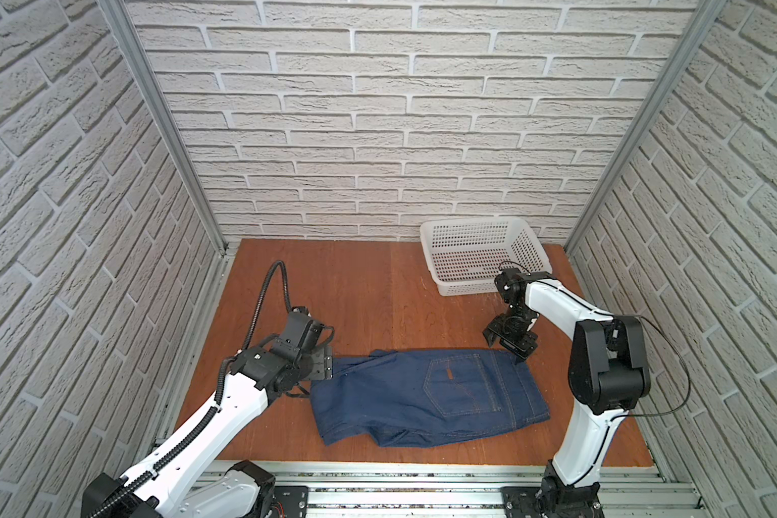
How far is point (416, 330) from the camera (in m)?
1.037
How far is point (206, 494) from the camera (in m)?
0.547
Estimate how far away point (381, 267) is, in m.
1.182
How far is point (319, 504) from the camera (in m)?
0.766
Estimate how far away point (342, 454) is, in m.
0.822
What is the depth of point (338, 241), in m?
1.261
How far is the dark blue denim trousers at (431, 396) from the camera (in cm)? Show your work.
True size ≈ 21.5 cm
Edges: (430, 349), (432, 443)
Size in the image = sqrt((432 - 430)^2 + (443 - 349)^2) = 94 px
Focal length ≈ 370 px
Distance = focal length * true size / size in the image = 370 * 21.5 / 94 = 84.6 cm
